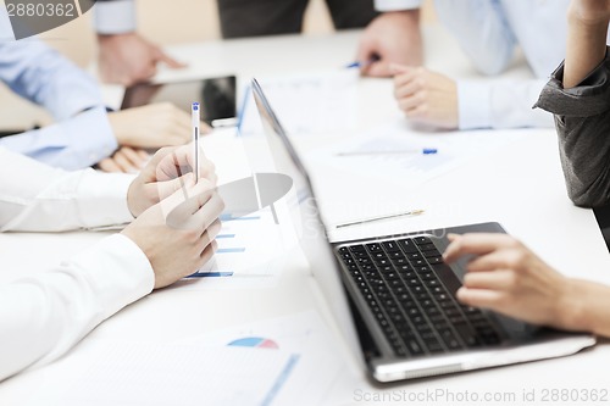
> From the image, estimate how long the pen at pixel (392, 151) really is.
About 0.13 m.
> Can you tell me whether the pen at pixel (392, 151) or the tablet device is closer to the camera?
The pen.
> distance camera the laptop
About 1.21 m.
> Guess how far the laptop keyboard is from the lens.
About 1.20 m.
